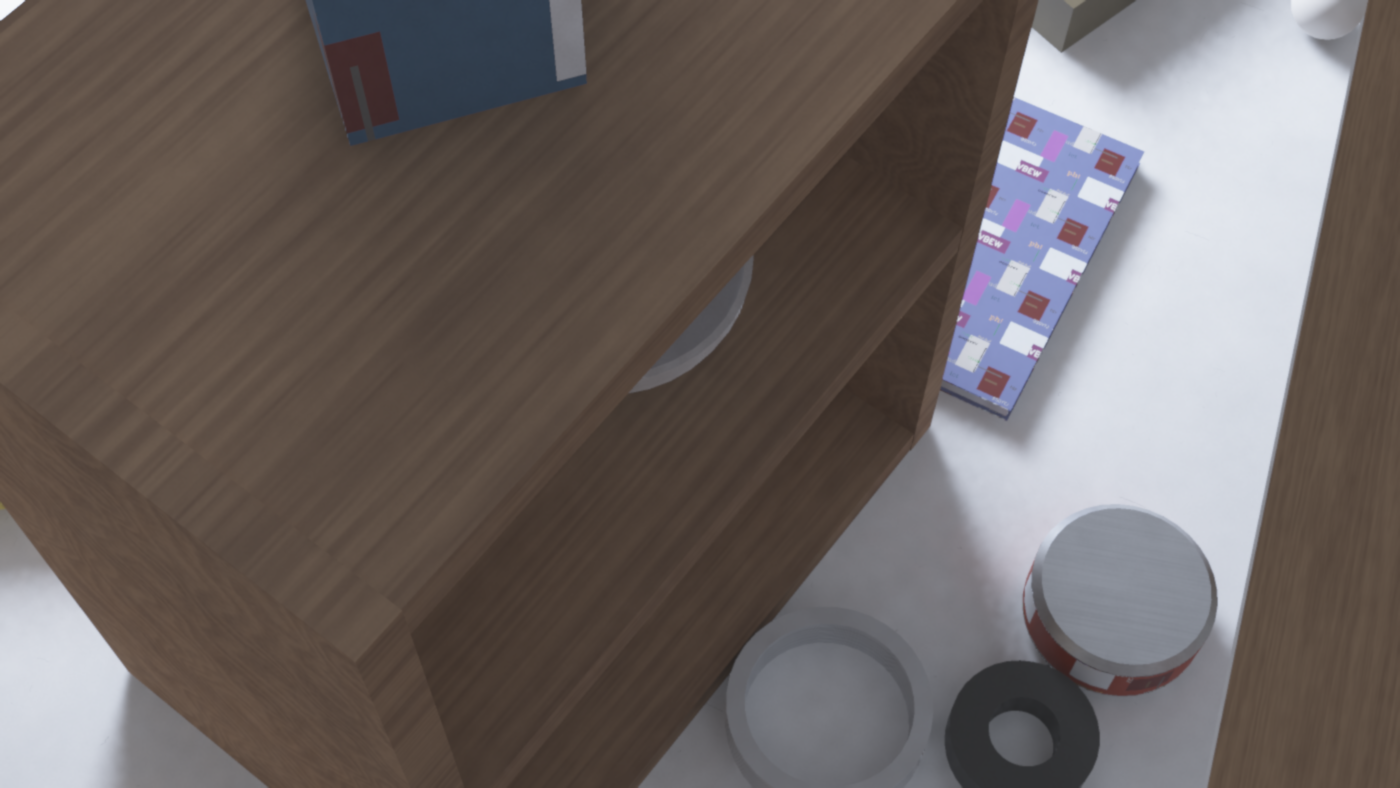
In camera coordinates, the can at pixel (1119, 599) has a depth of 848 millimetres.
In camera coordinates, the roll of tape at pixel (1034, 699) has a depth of 842 millimetres.
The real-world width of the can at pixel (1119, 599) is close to 84 millimetres.
